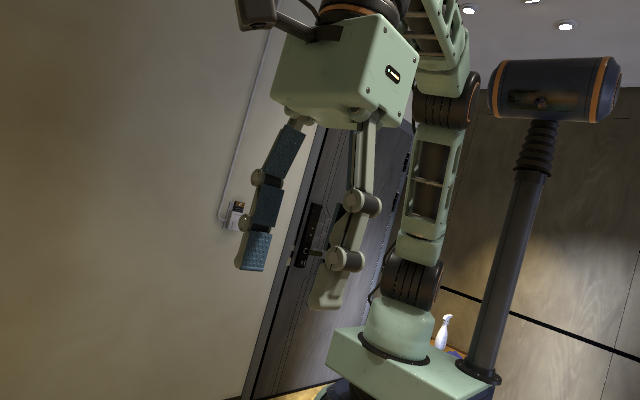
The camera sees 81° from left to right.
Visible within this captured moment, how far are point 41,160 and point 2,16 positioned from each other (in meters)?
0.473

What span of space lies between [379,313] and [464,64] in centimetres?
47.0

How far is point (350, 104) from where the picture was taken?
0.258 metres

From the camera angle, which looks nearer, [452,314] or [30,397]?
[30,397]

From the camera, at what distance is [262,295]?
225.1cm

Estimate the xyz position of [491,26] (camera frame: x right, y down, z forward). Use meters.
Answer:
(0.940, -0.951, 2.055)

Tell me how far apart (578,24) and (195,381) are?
8.795 ft

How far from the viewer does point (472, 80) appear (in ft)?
1.827

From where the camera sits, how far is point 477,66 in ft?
8.337

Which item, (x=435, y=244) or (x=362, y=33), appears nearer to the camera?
(x=362, y=33)

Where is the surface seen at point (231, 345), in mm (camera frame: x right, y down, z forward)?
(-508, 835, 2152)

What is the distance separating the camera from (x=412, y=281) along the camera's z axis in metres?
0.714

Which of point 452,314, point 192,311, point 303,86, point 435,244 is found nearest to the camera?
point 303,86

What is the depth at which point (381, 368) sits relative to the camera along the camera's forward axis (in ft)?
2.281

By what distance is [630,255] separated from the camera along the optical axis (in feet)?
6.925

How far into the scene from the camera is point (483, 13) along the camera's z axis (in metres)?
1.963

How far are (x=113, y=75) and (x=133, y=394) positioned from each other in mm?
1447

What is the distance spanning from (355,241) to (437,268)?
51.6 centimetres

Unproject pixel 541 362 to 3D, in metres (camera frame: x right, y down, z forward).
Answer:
(1.348, 0.989, 2.281)

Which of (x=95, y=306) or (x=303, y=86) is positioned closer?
(x=303, y=86)

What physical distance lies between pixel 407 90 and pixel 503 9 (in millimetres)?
2022

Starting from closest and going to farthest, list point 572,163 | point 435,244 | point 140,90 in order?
1. point 435,244
2. point 140,90
3. point 572,163

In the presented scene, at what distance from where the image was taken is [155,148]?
1638 mm
